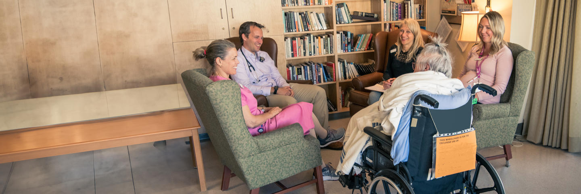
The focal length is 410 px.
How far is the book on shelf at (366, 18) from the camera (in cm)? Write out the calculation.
Endpoints: (351, 17), (378, 19)
Physical size ~ 32.6 cm
Apparent size = sqrt((378 - 351)**2 + (19 - 17)**2) = 27 px
Distance from the camera = focal length * physical size / apparent size = 410 * 32.6 / 27 = 495.0 cm
